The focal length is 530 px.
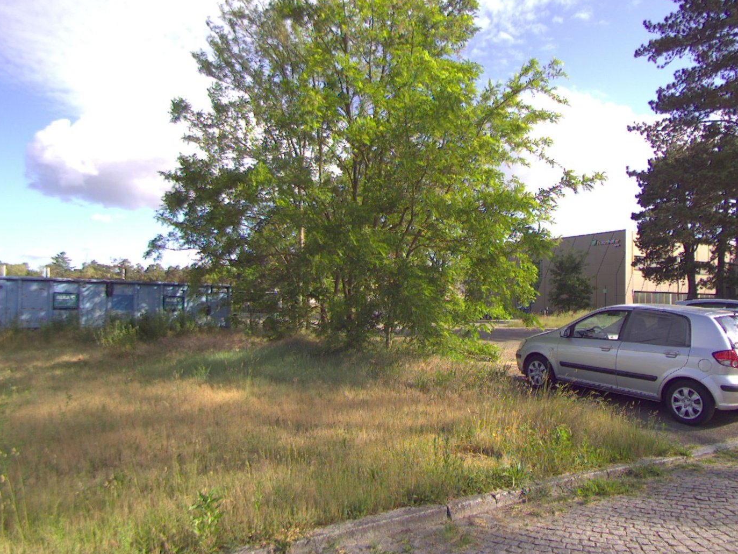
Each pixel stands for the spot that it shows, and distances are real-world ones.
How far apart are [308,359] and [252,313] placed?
23.0 feet

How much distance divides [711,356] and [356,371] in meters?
5.12

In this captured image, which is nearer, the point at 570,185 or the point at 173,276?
the point at 570,185

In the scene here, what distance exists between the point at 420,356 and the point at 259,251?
6238mm

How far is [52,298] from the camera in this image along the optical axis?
15.5 meters

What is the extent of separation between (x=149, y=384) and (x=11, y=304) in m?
9.75

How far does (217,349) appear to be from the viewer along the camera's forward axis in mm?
10637

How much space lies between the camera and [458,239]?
34.6ft

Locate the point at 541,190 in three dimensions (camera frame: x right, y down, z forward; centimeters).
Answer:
(361, -174, 1105)

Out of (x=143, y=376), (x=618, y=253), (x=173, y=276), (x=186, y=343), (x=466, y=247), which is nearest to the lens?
(x=143, y=376)

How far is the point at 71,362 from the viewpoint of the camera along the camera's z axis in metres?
9.87

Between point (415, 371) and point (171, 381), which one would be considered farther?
point (415, 371)

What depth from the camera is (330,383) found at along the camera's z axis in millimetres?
8366

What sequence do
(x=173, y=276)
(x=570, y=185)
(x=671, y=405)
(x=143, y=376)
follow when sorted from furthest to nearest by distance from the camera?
(x=173, y=276), (x=570, y=185), (x=143, y=376), (x=671, y=405)

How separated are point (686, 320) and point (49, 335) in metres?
14.2

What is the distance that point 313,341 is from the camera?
438 inches

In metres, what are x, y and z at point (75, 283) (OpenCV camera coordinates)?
(-8.66, 0.21, 15.82)

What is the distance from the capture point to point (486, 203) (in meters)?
8.86

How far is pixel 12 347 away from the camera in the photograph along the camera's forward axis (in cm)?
1206

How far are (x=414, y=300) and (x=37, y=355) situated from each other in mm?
8028

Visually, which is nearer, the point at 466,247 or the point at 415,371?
the point at 415,371

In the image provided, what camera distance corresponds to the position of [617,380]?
7620 mm

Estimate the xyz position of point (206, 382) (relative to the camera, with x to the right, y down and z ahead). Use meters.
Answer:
(-2.49, 1.55, 8.10)
